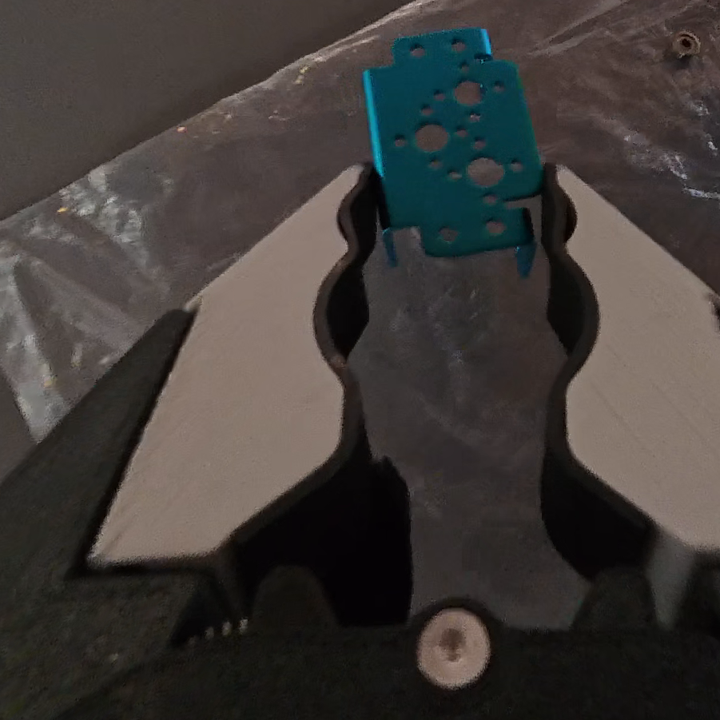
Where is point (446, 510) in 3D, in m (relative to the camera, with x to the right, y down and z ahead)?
(0.023, 0.034, 0.167)

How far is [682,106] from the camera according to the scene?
0.592ft

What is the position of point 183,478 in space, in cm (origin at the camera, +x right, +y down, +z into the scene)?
(-1.8, 1.1, 7.7)

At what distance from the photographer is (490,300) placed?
175mm

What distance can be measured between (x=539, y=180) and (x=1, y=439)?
14.2 cm

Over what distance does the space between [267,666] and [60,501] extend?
0.031 meters

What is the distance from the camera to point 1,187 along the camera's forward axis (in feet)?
0.620

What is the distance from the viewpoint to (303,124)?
0.614 feet

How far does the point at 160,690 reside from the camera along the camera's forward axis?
0.191ft

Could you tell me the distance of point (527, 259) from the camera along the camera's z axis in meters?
0.142

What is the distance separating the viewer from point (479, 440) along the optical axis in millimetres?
169

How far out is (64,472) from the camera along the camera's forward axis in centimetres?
8.0

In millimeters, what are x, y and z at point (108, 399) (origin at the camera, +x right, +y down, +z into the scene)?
(-29, 3, 86)

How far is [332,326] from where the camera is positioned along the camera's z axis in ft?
0.321
